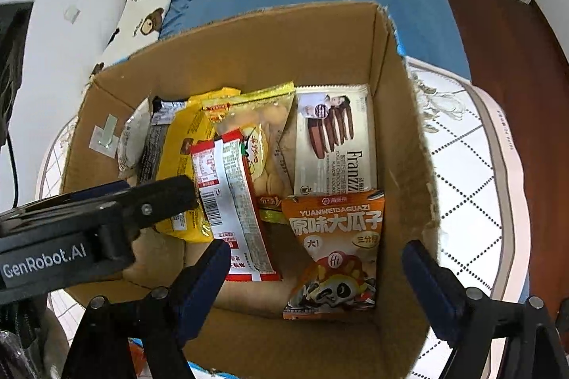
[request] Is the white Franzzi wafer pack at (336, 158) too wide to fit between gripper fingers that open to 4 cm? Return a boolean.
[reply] True
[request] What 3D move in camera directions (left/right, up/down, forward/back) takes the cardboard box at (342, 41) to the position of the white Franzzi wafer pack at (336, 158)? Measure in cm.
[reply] left 0.5, down 9.5 and forward 2.3
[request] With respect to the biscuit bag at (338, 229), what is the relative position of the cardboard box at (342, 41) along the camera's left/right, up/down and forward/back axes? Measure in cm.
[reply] right 0.5, up 15.0 and back 0.0
